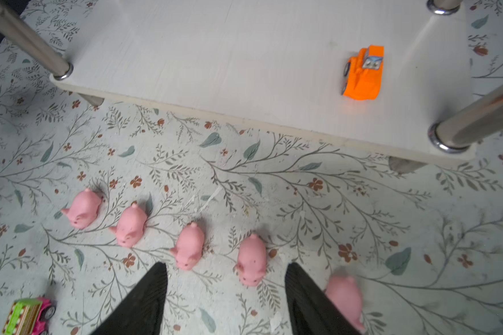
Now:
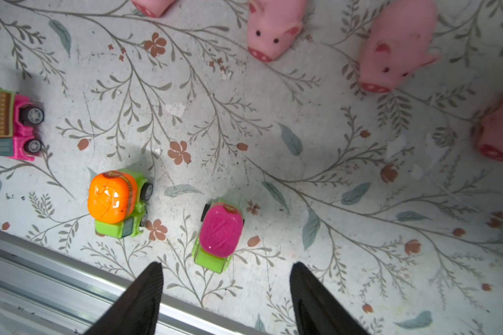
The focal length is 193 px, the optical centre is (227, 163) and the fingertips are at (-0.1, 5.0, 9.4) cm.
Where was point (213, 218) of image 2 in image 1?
out of view
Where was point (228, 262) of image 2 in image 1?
out of view
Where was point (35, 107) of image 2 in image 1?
[52, 305]
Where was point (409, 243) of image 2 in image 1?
out of view
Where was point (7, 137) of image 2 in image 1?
out of view
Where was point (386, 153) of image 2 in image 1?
[270, 327]
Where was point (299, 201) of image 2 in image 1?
out of view
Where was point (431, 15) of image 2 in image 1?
[259, 248]
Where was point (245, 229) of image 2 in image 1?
out of view
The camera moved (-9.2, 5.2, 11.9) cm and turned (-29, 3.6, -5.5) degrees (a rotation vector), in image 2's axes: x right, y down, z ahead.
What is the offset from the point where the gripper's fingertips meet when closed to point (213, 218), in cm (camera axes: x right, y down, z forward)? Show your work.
In image 1: out of view, so can't triangulate
Depth by eye ≈ 11.9 cm
Right of the camera ≈ -0.9 cm
Down from the camera ≈ 3.2 cm
Offset = (right, down, depth) − fingertips = (-0.9, 3.2, 11.9) − (-0.1, 5.0, 9.4) = (-0.8, -1.8, 2.5) cm
Between the fingers? no
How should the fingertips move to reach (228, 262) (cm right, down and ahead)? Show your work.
In image 1: out of view, so can't triangulate
Depth by eye ≈ 13.4 cm
Right of the camera ≈ 0.1 cm
Down from the camera ≈ 6.5 cm
Offset = (right, down, depth) − fingertips = (0.1, 6.5, 13.4) − (-0.1, 5.0, 9.4) = (0.2, 1.5, 4.0) cm
Between the fingers? no
